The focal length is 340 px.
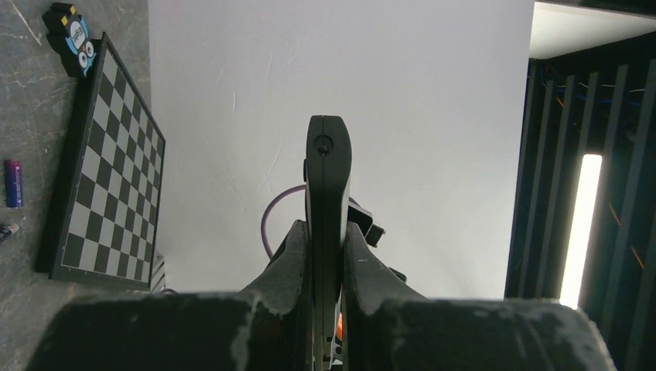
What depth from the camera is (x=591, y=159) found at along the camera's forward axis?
1.857 metres

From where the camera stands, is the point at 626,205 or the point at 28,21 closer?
the point at 28,21

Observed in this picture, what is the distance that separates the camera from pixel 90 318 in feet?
0.120

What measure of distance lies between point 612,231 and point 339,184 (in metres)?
2.377

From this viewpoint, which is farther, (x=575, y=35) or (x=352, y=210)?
(x=575, y=35)

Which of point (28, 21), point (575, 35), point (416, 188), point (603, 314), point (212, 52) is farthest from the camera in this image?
point (603, 314)

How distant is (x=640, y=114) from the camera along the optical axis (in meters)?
1.720

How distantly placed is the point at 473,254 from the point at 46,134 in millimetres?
945

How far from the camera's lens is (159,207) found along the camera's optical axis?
748 millimetres

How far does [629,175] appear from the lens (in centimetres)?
175.2

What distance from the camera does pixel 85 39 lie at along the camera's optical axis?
1.308ft

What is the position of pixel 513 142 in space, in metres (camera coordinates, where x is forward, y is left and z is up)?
(0.914, -0.495, 0.121)

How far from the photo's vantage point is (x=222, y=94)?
0.746 meters

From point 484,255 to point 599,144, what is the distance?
1.540 metres

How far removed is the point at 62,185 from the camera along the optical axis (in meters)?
0.371

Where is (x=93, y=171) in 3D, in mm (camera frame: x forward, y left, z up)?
(412, 299, 18)

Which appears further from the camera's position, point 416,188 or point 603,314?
point 603,314

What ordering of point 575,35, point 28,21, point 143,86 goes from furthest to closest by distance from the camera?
point 575,35 → point 143,86 → point 28,21

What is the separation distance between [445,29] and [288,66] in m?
0.406

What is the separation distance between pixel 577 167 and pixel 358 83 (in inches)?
75.87

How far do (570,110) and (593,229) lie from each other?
72.2 cm

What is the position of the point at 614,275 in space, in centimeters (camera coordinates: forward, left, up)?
(178.3, -151.6, -48.1)

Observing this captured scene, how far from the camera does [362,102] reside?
813 millimetres
